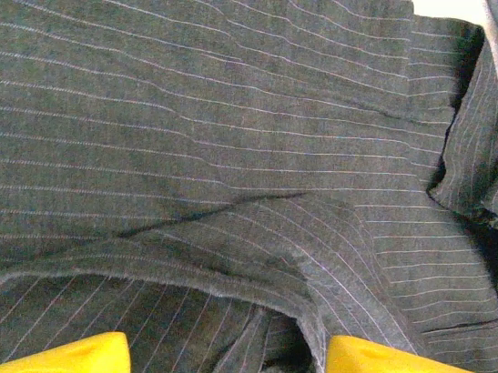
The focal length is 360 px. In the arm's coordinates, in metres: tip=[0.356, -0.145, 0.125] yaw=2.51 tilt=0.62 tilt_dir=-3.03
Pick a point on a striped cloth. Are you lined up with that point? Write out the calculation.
Striped cloth: pixel (196, 177)
Where the gripper would land if it went straight down: (137, 280)
Offset right in the picture ≈ 0.034 m
Offset up in the picture ≈ 0.053 m
Picture right, in the arm's axes = (cos(yaw), sin(yaw)) = (cos(2.51), sin(2.51)) = (-0.807, 0.590)
Picture up, in the arm's axes = (-sin(yaw), cos(yaw)) = (-0.590, -0.807)
Move = offset right × picture right + offset up × picture up = 0.034 × (-0.807, 0.590) + 0.053 × (-0.590, -0.807) = (-0.059, -0.023) m
Goal = tip + move = (0.356, -0.145) + (-0.059, -0.023) = (0.297, -0.168) m
Distance to move = √((-0.059)² + (-0.023)²) = 0.063 m
Lined up (within 0.02 m)? 0.063 ≥ 0.02, so no
